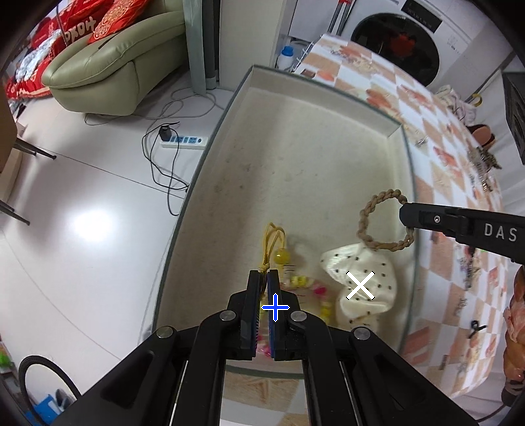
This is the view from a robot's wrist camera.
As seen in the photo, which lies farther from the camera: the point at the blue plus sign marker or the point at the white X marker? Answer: point at the white X marker
